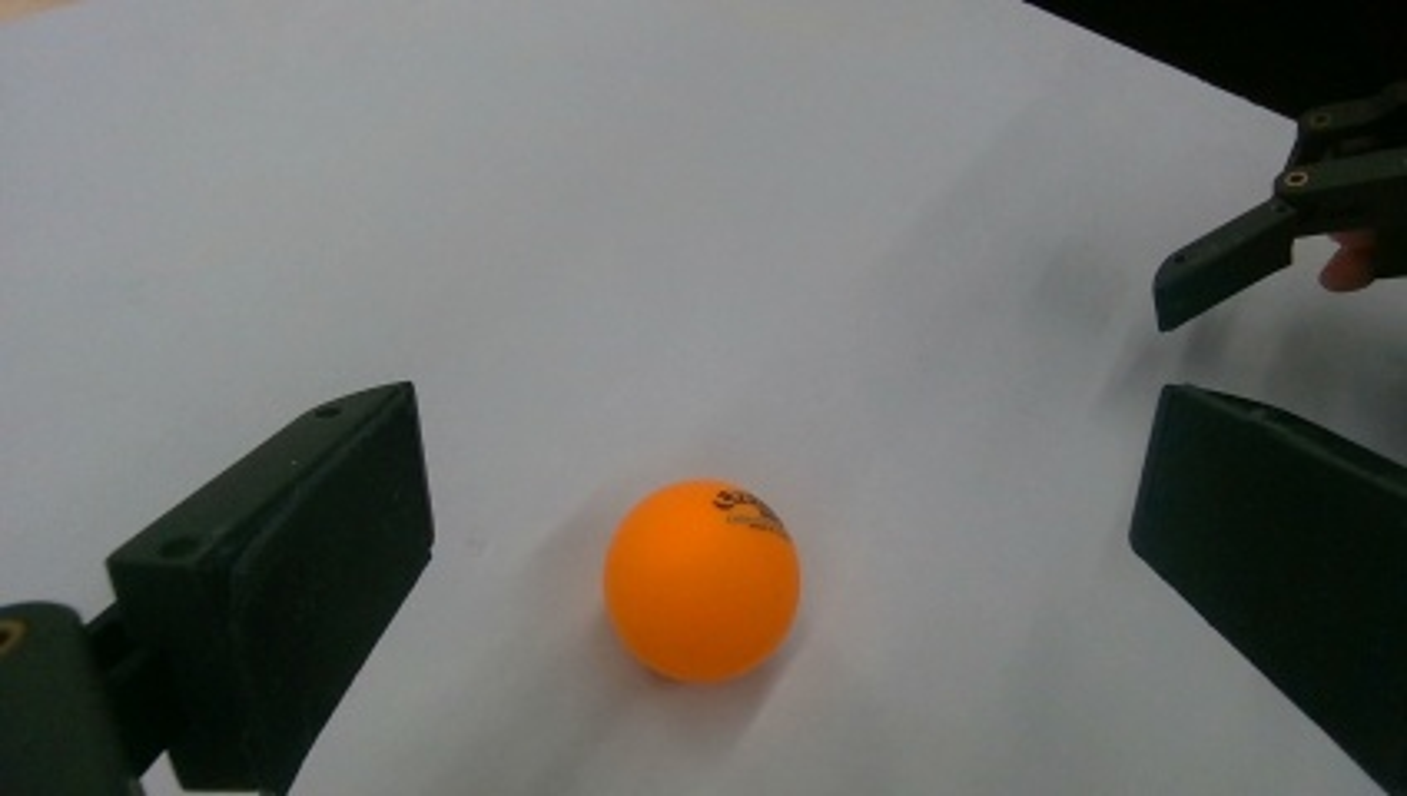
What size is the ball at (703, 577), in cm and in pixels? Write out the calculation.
True size ≈ 3.9 cm
Endpoints: (703, 479), (703, 681)
Apparent size = 681 - 479 = 202 px
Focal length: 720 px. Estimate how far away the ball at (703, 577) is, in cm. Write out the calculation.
Distance = focal length · true size / apparent size = 720 · 3.9 / 202 = 13.9 cm
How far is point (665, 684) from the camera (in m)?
0.154
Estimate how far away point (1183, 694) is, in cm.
17.2
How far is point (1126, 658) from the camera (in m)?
0.176
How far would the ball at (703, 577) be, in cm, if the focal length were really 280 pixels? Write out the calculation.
Distance = focal length · true size / apparent size = 280 · 3.9 / 202 = 5.4 cm
